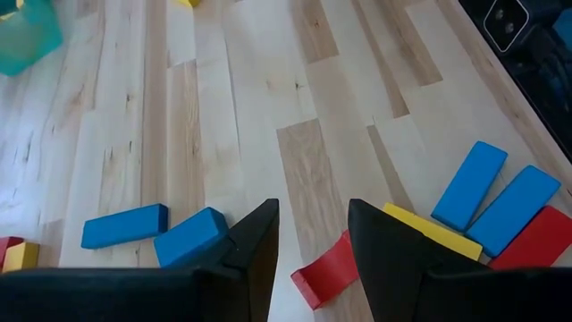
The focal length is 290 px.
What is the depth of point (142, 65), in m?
0.405
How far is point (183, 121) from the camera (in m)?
0.347
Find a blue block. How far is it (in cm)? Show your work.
Pixel: (525, 196)
Edge pixels: (480, 244), (546, 173)
Apparent span = √((546 - 480)² + (244 - 173)²) = 97 px
True span ≈ 7.5 cm
Depth = focal length × true span / apparent span = 290 × 7.5 / 97 = 22.4 cm
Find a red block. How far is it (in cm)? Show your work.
Pixel: (323, 280)
Edge pixels: (320, 257), (345, 288)
Apparent span = √((345 - 320)² + (288 - 257)²) = 40 px
True span ≈ 3.0 cm
Depth = focal length × true span / apparent span = 290 × 3.0 / 40 = 21.8 cm
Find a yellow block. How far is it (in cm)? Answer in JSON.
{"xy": [440, 233], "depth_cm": 21.9}
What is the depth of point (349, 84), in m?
0.310
